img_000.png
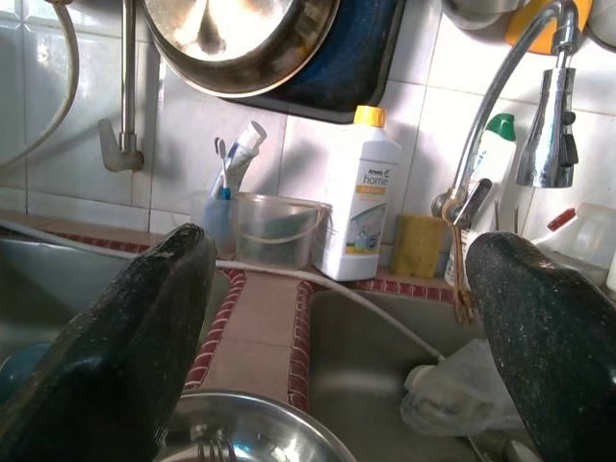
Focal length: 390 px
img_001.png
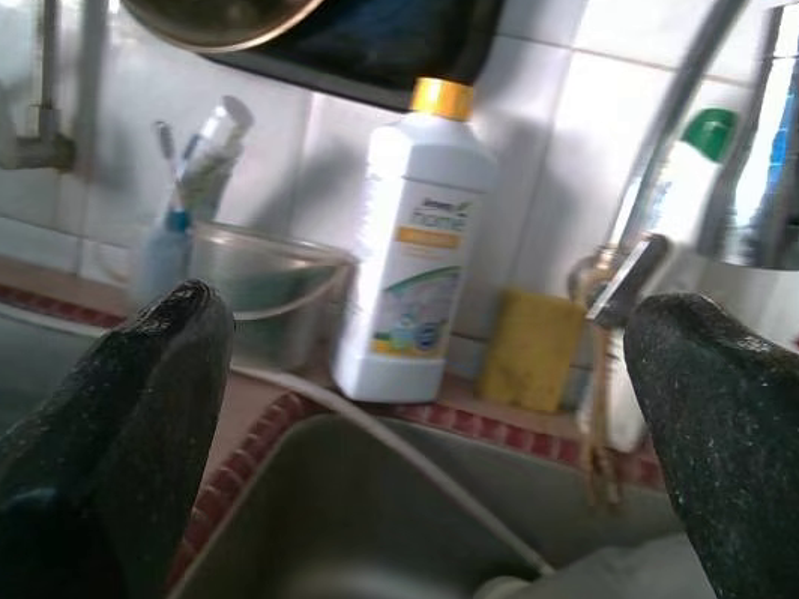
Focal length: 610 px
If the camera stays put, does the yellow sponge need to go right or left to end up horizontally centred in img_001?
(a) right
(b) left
(b) left
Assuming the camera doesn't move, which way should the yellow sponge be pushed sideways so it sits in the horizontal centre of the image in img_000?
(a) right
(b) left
(b) left
